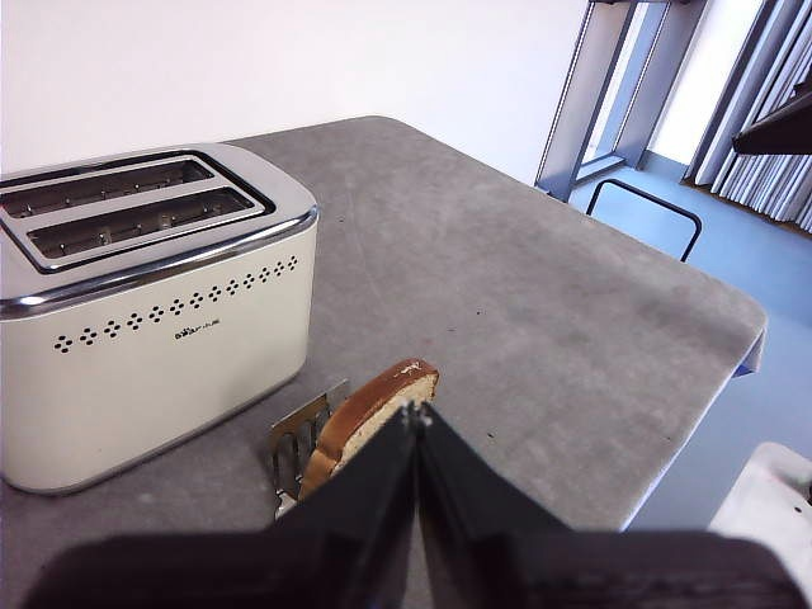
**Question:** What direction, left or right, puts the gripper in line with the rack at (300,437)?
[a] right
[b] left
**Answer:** b

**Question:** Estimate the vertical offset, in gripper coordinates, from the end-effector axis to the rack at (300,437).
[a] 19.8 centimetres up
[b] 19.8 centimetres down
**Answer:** b

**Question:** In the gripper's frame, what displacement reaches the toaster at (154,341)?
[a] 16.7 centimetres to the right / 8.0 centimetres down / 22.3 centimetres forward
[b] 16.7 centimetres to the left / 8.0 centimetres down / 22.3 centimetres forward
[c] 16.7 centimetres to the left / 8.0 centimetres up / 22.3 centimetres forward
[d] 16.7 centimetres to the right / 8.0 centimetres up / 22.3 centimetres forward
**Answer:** b

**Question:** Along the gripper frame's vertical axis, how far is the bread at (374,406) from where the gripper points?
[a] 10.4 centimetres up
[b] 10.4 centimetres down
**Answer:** b

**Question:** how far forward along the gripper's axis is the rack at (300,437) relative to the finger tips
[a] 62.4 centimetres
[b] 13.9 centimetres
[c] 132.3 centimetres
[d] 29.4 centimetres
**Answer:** d

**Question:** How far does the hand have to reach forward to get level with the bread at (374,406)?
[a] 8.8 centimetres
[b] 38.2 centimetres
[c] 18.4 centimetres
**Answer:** c

